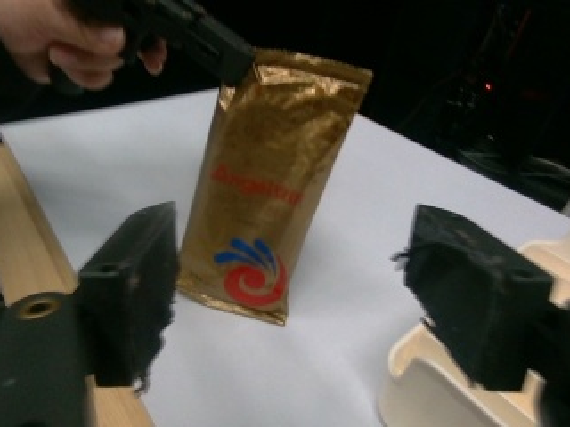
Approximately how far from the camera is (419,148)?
0.588 m

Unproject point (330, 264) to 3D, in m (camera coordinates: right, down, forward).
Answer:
(0.042, 0.047, 0.366)

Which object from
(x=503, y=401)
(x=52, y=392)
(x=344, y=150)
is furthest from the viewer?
(x=344, y=150)

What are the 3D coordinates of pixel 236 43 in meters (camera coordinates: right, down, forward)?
(-0.030, -0.103, 0.232)

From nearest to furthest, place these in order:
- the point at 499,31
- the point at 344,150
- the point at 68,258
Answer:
the point at 68,258 < the point at 344,150 < the point at 499,31

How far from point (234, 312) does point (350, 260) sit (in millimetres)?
126

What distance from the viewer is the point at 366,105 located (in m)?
1.724

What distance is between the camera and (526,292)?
0.070 m

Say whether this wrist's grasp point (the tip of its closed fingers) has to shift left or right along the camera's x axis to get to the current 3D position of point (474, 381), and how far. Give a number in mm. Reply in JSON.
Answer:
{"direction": "right", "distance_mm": 37}

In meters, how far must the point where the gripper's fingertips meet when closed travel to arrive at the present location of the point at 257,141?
0.142

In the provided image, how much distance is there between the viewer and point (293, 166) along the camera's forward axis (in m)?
0.247

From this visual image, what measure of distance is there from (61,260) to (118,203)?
0.276ft

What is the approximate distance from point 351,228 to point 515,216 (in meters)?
0.208

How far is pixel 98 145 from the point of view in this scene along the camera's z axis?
1.594 feet

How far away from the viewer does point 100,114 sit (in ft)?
1.818

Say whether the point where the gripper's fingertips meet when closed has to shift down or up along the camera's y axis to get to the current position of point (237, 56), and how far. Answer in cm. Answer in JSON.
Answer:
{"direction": "up", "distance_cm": 10.2}

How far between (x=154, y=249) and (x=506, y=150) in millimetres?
2227

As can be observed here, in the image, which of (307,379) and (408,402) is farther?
(307,379)

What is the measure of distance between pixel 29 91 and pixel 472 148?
7.185 ft

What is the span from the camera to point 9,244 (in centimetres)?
35.2

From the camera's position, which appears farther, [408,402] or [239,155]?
[239,155]

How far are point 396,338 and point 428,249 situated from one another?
9.40 inches

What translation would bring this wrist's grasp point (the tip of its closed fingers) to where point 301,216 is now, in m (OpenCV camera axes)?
(0.011, -0.005, 0.152)

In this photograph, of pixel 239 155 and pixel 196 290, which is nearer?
pixel 239 155

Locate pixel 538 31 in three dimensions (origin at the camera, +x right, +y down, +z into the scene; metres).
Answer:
(1.170, -0.846, 1.879)

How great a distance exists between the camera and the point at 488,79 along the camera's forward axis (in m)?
2.009

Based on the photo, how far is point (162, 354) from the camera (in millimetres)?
267
